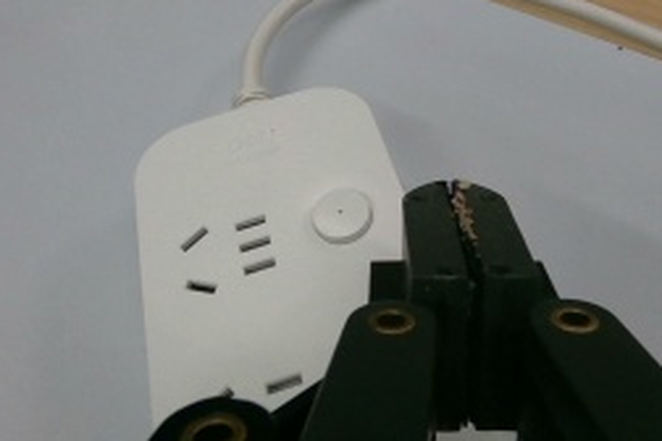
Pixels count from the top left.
The breadth of the round button is about 14 mm.
From the viewpoint of this photo, the round button is 139 mm away.
